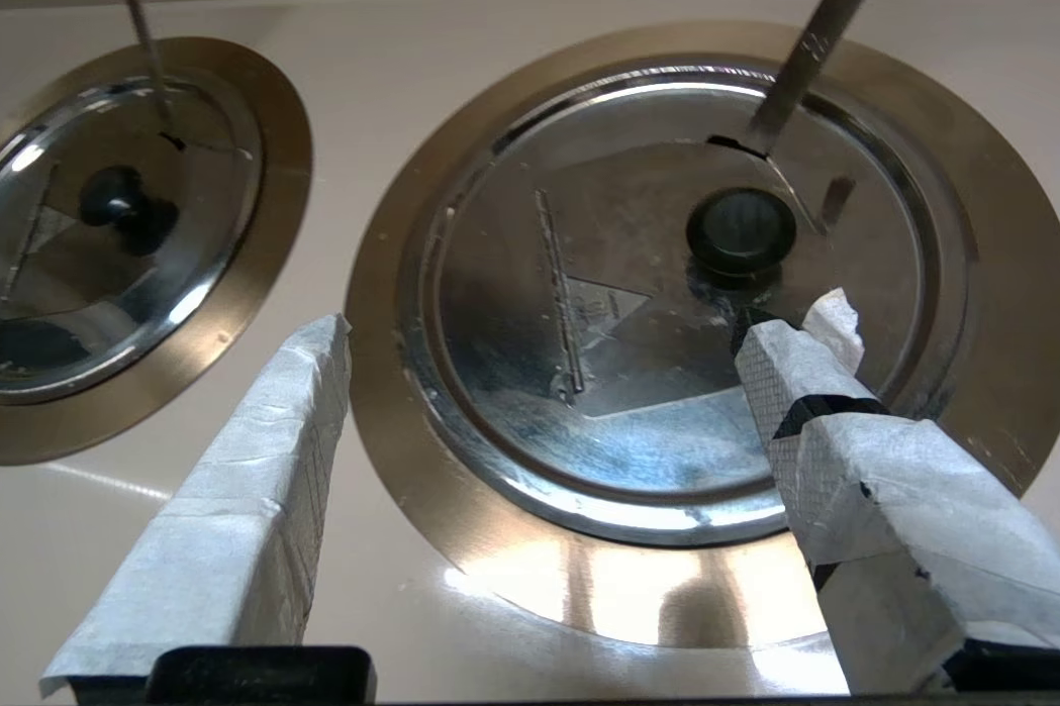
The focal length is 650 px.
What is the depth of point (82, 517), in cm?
30.5
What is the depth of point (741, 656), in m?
0.22
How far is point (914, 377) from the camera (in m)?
0.23
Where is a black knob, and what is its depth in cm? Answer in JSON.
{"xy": [740, 230], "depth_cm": 26.4}
